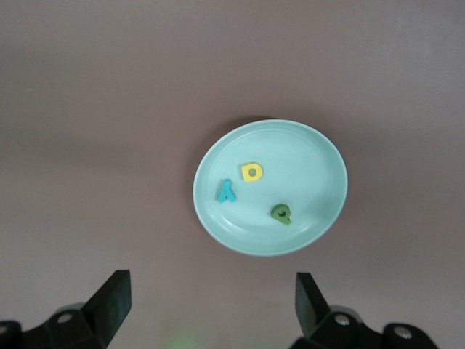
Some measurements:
Q1. Along the gripper's forward direction, how far do the fingertips have left to the blue plate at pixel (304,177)? Answer in a sentence.
A1. The along-axis distance from the fingertips to the blue plate works out to 22 centimetres.

Q2. Lateral offset, tool tip to the blue plate? Answer in a sentence.
A2. Measured sideways from the fingers, the position of the blue plate is 11 centimetres right.

